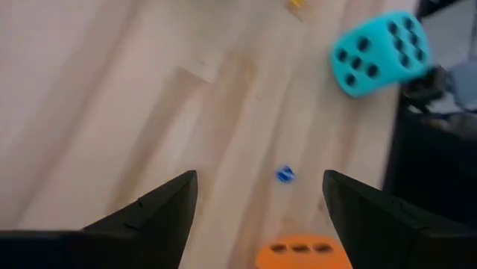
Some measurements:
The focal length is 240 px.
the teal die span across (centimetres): 7
